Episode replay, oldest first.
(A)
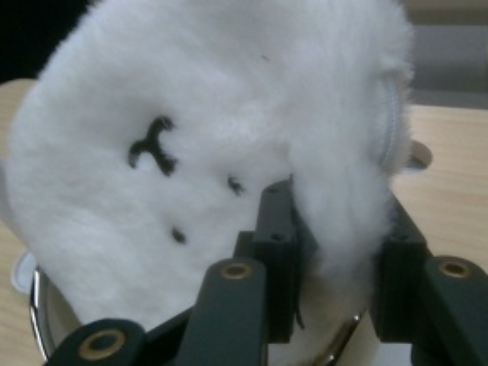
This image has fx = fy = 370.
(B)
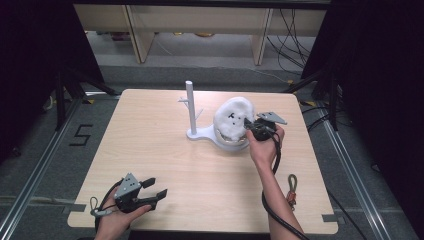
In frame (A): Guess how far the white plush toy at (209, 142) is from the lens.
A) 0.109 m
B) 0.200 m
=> A
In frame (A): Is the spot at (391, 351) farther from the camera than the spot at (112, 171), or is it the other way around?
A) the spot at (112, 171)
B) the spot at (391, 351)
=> B
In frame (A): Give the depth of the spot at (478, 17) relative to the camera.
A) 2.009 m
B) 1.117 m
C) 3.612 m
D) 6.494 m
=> B
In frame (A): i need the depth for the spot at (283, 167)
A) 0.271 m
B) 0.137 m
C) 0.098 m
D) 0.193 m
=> C
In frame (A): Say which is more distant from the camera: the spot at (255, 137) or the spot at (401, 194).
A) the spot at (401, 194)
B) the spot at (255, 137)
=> A
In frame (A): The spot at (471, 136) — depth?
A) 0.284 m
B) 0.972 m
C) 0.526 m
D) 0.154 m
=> A
